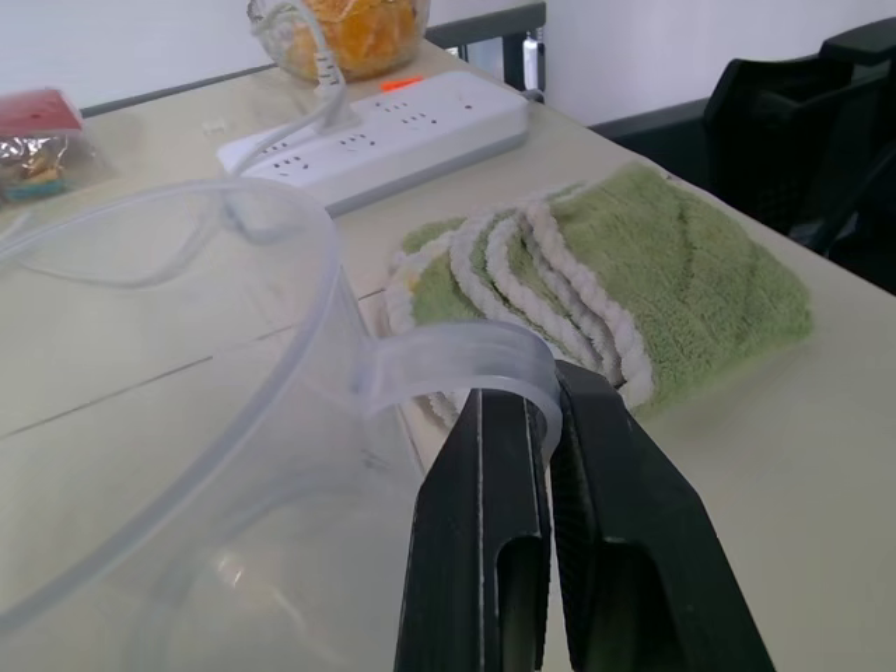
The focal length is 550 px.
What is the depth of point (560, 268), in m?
0.226
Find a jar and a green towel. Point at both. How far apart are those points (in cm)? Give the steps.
Jar: at (374, 35), depth ~ 47.6 cm
Green towel: at (658, 280), depth ~ 22.2 cm
Offset in the image plane ~ 28.4 cm
Depth offset = 47.6 - 22.2 = 25.4 cm
Distance = sqrt(offset in the image plane**2 + depth offset**2) = sqrt(28.4**2 + 25.4**2) = 38.1 cm
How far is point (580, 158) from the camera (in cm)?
34.0
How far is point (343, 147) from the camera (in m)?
0.325
